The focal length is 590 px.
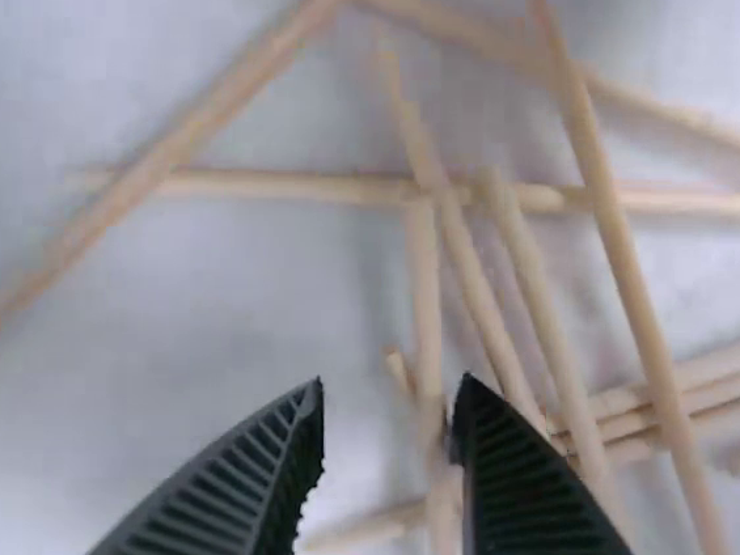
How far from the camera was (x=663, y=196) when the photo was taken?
0.13 m

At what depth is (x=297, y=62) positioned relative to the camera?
0.429 ft

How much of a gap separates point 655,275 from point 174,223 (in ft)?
0.36

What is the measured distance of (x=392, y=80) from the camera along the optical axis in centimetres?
13.0

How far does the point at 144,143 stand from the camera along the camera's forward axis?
136 millimetres

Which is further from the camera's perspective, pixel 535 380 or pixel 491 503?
pixel 535 380

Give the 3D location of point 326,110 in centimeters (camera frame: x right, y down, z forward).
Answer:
(-1.0, -3.7, 13.2)

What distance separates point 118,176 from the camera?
13.7cm

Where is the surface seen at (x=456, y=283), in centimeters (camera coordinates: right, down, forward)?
(2.0, 0.1, 13.7)

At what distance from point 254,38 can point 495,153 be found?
0.192 feet

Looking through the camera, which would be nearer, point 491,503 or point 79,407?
point 491,503

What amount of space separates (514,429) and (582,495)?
0.062 ft

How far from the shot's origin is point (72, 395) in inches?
5.76

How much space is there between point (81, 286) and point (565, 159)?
0.12 metres

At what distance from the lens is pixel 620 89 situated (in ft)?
0.41

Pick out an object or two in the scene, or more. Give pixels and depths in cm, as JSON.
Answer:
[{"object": "loose chopsticks", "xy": [266, 183], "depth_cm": 13.6}]

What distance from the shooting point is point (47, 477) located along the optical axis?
15.1 cm
